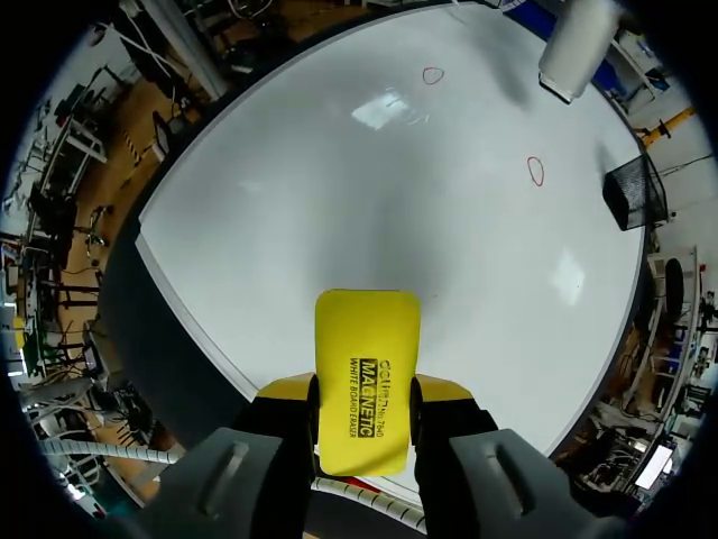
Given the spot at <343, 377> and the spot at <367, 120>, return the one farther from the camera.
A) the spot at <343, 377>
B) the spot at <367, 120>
B
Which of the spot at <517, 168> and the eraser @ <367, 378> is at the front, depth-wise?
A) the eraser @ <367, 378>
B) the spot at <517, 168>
A
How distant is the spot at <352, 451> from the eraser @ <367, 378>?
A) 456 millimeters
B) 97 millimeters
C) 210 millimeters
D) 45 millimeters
D
